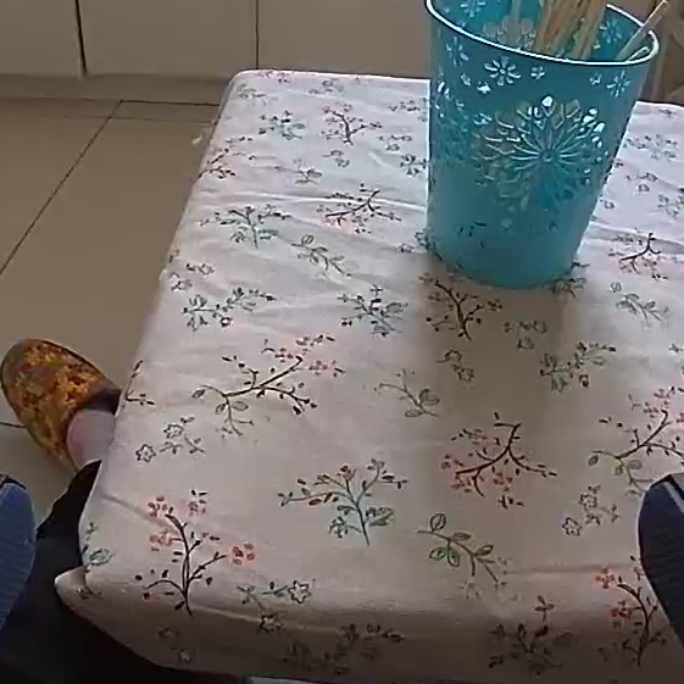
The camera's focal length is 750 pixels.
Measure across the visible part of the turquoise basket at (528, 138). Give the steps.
Physical size ~ 10.8 cm
Edges: (431, 108), (608, 173)
Size in pixels = sqrt((608 - 431)**2 + (173 - 108)**2) = 189 px
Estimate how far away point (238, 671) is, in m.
0.29
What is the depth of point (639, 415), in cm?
37.6
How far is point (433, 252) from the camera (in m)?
0.48
